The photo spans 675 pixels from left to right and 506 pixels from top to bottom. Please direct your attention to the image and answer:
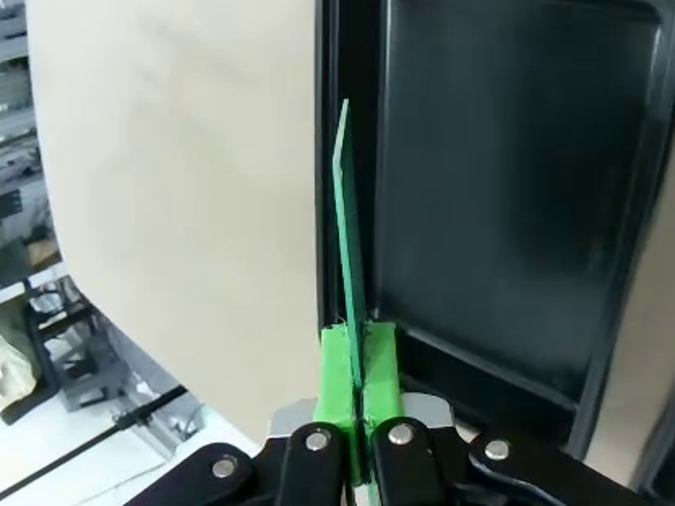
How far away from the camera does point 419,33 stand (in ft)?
0.724

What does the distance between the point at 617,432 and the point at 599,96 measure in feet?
0.473

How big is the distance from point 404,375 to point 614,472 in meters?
0.109

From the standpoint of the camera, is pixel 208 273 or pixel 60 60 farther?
pixel 60 60

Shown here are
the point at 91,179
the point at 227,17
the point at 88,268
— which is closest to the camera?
the point at 227,17

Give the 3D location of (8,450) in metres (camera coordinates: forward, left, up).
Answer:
(2.701, 1.779, -1.072)

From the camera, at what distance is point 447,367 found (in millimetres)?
267

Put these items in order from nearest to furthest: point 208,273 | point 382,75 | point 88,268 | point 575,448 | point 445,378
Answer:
point 575,448
point 382,75
point 445,378
point 208,273
point 88,268

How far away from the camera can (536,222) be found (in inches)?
8.54

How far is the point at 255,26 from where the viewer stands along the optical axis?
0.941ft

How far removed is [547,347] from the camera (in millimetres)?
234

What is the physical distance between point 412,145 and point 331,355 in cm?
13.5

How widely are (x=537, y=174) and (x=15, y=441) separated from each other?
129.90 inches

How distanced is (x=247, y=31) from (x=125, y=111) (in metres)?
0.165

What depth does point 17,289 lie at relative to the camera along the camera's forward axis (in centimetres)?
207.3

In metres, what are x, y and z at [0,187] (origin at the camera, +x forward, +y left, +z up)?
(1.958, 1.276, 0.225)

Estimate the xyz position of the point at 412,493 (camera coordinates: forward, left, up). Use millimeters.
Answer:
(90, -12, -39)

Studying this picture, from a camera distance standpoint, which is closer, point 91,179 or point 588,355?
point 588,355

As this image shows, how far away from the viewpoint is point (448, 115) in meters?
0.227

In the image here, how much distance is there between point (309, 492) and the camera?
91 mm

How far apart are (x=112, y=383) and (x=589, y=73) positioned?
347.7 cm

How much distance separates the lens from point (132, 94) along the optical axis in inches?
15.76

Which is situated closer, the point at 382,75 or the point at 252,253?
the point at 382,75
